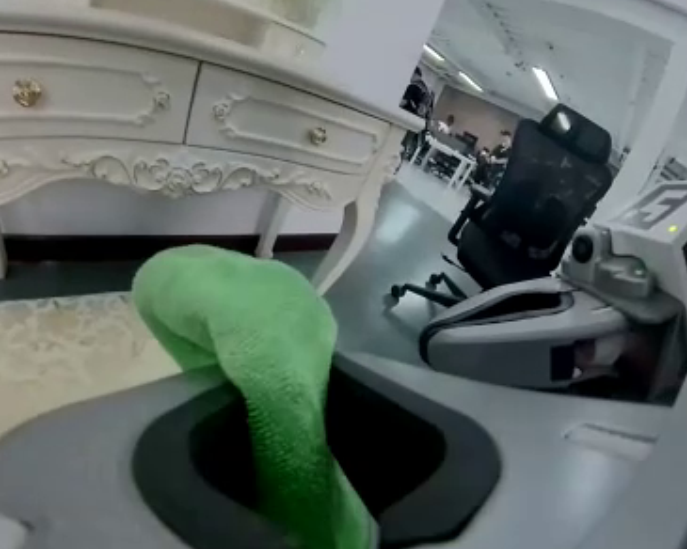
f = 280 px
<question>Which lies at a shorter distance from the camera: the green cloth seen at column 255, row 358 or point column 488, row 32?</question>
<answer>The green cloth seen at column 255, row 358</answer>
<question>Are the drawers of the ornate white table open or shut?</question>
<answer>The drawers are shut.</answer>
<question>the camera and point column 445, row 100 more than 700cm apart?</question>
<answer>No</answer>
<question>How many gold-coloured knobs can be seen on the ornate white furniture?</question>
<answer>Two knobs</answer>
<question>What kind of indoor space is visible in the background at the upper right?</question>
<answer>An office</answer>
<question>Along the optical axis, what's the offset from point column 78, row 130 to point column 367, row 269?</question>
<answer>134cm</answer>
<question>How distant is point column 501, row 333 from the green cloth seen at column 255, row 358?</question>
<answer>12cm</answer>
